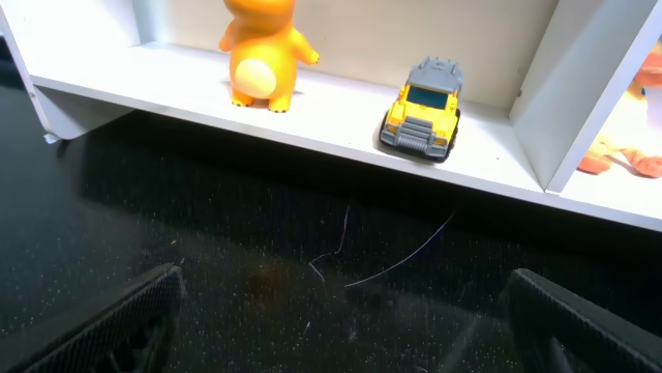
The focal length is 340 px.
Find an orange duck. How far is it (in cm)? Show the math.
Pixel: (264, 63)
Edges: (231, 56), (319, 56)
Size in the image = 319 - 231 = 88 px
Actual size: about 8.4 cm
Distance = focal length * actual size / size in the image = 340 * 8.4 / 88 = 32.5 cm
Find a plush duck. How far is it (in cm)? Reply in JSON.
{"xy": [649, 167], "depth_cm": 30.1}
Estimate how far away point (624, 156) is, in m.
0.319
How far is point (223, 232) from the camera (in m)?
0.322
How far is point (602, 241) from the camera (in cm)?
36.3
